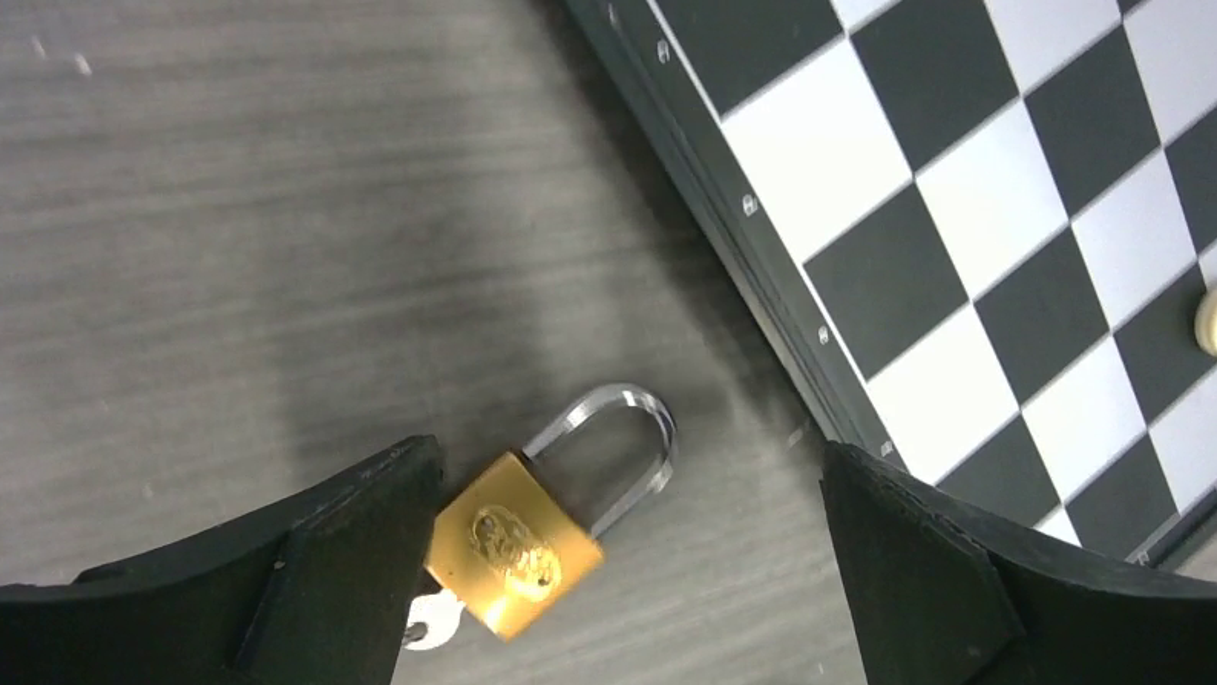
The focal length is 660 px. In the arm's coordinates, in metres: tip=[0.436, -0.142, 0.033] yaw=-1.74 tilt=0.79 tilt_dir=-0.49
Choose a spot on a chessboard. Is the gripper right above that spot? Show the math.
Chessboard: pixel (981, 175)
Spot straight below the gripper: (607, 435)
Error right in the image: about 0.088 m
Error up in the image: about 0.064 m
Image right, in the arm's axes = (cos(yaw), sin(yaw)) = (cos(-1.74), sin(-1.74)) = (-0.168, -0.986)
Image up, in the arm's axes = (-sin(yaw), cos(yaw)) = (0.986, -0.168)
Move = error right * image right + error up * image up = 0.088 * (-0.168, -0.986) + 0.064 * (0.986, -0.168) = (0.048, -0.098) m
Goal = tip + move = (0.436, -0.142) + (0.048, -0.098) = (0.484, -0.240) m
Length of the move = sqrt(0.048^2 + (-0.098)^2) = 0.109 m
Lined up (within 0.02 m)? 0.109 >= 0.02, so no
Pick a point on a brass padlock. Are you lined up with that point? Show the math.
Brass padlock: pixel (512, 552)
Spot straight below the gripper: (607, 435)
Error right in the image: about -0.026 m
Error up in the image: about -0.023 m
Image right, in the arm's axes = (cos(yaw), sin(yaw)) = (cos(-1.74), sin(-1.74)) = (-0.168, -0.986)
Image up, in the arm's axes = (-sin(yaw), cos(yaw)) = (0.986, -0.168)
Move = error right * image right + error up * image up = -0.026 * (-0.168, -0.986) + (-0.023) * (0.986, -0.168) = (-0.018, 0.029) m
Goal = tip + move = (0.436, -0.142) + (-0.018, 0.029) = (0.418, -0.113) m
Length of the move = sqrt((-0.018)^2 + 0.029^2) = 0.034 m
Lined up (within 0.02 m)? 0.034 >= 0.02, so no
